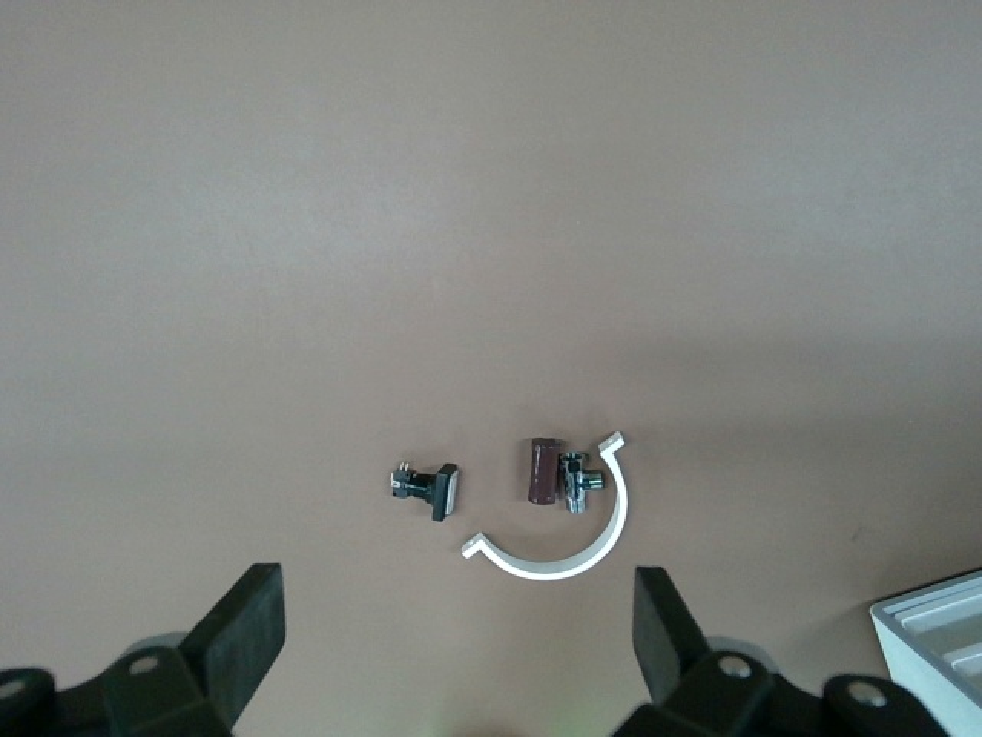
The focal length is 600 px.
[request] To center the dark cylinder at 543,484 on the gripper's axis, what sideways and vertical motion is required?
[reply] right: 5.6 centimeters; down: 8.0 centimeters
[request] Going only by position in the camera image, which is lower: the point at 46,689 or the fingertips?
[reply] the point at 46,689
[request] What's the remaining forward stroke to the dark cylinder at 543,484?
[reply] 40.8 centimeters
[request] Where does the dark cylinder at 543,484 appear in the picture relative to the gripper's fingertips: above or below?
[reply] above
